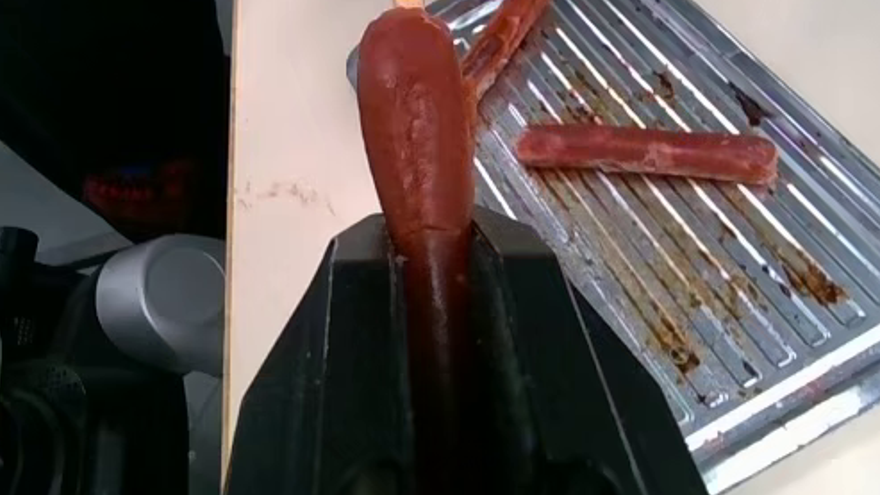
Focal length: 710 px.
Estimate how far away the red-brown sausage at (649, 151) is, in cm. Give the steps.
Real size ≈ 8.8 cm
Edges: (518, 140), (776, 162)
Apparent size = √((776 - 518)² + (162 - 140)²) = 259 px
Distance = focal length · real size / apparent size = 710 · 8.8 / 259 = 24.1 cm
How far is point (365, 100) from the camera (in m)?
0.09
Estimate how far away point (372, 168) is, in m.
0.09
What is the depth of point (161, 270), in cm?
44.7
